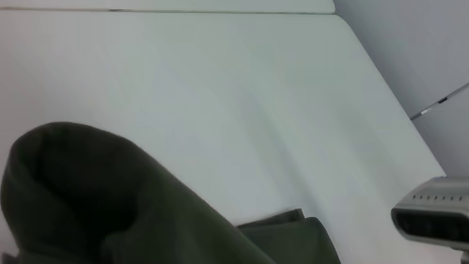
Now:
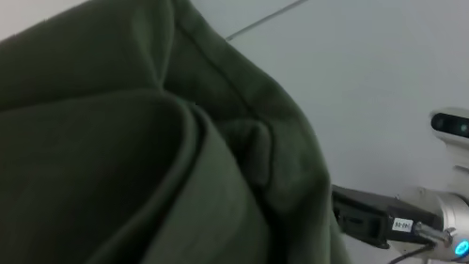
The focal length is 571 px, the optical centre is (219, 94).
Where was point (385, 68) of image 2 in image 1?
out of view
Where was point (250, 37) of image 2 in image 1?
[459, 99]
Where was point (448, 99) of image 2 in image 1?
out of view
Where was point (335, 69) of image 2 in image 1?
out of view
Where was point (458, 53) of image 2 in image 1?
out of view
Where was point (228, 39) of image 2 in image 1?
[439, 103]
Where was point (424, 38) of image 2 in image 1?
out of view
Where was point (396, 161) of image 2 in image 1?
out of view
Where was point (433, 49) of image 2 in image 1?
out of view
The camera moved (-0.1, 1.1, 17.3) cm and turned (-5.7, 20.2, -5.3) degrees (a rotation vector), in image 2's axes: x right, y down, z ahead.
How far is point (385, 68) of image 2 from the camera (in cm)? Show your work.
Same point in image 1: out of view, so can't triangulate
Depth ≈ 68.3 cm
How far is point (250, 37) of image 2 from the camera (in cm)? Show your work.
Same point in image 1: (459, 99)
Lens distortion: small
Without the rotation = (459, 99) rotated by (5.7, -20.2, 5.3) degrees = (247, 55)
Disparity in y = 55 - 37 = 18 px
Pixels from centre = 55 - 94 = -39 px
Depth = (focal length * move down - pixels from centre * move ahead) / disparity = (571 * 1.1 - (-39) * 17.3) / 18 = (628.1 - (-674.7)) / 18 = 1302.8 / 18 = 72.4 cm
